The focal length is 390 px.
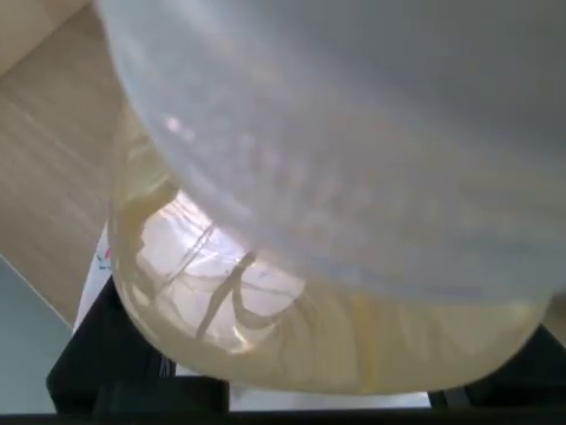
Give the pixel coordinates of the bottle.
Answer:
(348, 236)

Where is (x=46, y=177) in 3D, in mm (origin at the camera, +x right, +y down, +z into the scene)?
(-264, -39, 410)

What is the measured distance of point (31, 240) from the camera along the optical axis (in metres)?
0.38

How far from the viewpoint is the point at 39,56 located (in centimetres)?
49.1

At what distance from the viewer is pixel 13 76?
0.48 metres

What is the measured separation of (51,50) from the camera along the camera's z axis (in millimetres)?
498

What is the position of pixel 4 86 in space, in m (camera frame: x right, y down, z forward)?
(-0.365, -0.165, 0.473)

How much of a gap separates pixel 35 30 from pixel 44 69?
0.05 metres

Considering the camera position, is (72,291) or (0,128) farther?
(0,128)

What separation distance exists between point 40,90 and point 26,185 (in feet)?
0.48

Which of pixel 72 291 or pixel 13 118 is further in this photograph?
pixel 13 118

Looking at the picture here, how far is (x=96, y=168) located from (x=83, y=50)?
20.2 centimetres

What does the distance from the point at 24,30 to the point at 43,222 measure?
0.26 metres

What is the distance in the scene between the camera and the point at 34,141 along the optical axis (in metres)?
0.43

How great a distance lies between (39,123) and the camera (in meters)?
0.45

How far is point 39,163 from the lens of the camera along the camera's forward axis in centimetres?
41.8

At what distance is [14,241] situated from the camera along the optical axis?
0.38m
